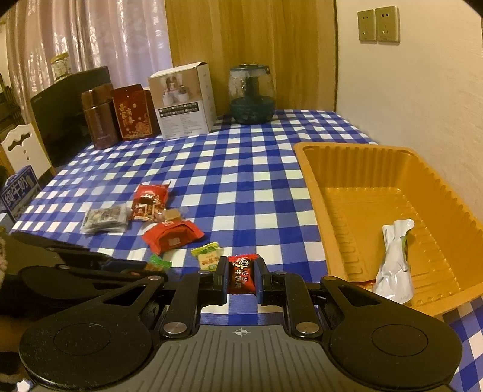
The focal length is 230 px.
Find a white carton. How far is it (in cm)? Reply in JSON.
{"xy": [184, 99], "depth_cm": 50.6}
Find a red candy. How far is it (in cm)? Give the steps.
Pixel: (241, 268)
Edge pixels: (242, 294), (243, 254)
Size in the image = sqrt((243 - 242)^2 + (294 - 254)^2) = 40 px
True size: about 2.3 cm
Depth = focal length * true size / size in the image = 230 * 2.3 / 40 = 13.2 cm
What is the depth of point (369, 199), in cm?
30.0
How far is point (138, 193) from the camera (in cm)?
33.9
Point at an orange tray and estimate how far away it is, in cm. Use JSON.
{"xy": [313, 187], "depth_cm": 22.7}
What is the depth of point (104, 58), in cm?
113.7
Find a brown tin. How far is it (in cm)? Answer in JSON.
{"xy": [99, 121], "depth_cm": 54.1}
